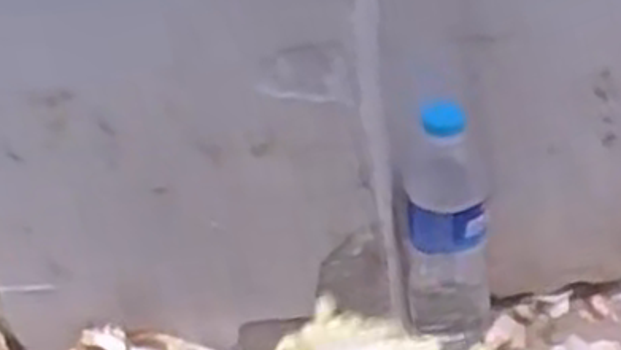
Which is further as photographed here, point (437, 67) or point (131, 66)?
point (437, 67)

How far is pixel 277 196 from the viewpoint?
77.9cm

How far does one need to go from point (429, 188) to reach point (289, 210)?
0.139 meters

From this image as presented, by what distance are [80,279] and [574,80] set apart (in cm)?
38.8

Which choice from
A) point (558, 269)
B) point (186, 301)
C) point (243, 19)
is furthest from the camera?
point (558, 269)

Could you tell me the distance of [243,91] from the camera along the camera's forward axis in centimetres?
73.9

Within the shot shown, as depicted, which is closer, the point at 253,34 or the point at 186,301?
the point at 253,34

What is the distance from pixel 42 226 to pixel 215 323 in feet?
0.441

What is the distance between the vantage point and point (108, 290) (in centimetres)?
81.4

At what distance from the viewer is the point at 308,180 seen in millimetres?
771

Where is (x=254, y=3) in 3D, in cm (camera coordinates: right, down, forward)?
(-3.2, -10.2, 70.6)

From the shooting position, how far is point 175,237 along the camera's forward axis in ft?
2.607

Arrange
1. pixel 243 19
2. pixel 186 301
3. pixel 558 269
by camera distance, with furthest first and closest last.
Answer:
pixel 558 269 → pixel 186 301 → pixel 243 19

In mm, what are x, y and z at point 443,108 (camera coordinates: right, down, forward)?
(98, -48, 848)

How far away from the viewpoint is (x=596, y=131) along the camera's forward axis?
0.889 metres

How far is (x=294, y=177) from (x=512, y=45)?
0.206 metres

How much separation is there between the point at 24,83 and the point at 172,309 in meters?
0.190

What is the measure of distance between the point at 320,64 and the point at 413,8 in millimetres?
135

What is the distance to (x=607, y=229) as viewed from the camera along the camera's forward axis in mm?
940

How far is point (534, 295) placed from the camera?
3.237 ft

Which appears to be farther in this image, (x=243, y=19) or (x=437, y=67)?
(x=437, y=67)

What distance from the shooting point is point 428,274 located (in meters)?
0.933

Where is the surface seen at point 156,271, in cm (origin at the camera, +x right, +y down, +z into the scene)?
(-10.4, 6.6, 80.7)
